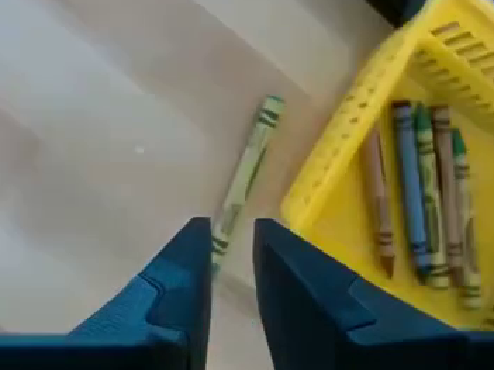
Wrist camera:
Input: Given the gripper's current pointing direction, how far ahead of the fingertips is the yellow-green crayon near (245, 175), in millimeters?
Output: Roughly 98 millimeters
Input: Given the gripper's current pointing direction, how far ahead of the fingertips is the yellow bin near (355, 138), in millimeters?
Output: Roughly 61 millimeters
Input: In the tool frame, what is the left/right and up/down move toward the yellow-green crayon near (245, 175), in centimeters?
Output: Right by 1.0 centimeters, down by 2.1 centimeters
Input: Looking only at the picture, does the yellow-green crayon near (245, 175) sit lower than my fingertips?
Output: No
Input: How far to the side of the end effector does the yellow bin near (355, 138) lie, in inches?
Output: Right by 1.8 inches
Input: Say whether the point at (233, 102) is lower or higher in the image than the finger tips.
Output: Higher
